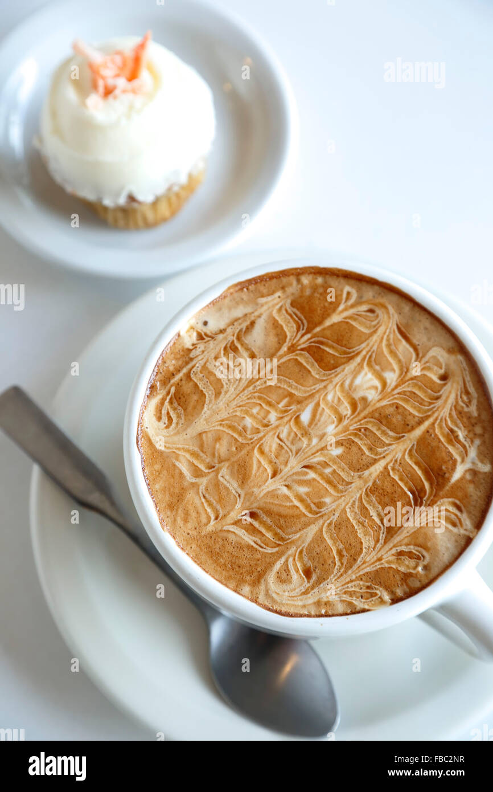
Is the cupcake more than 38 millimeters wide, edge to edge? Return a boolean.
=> True
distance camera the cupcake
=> 406 millimeters
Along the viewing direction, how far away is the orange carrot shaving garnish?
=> 400 millimeters
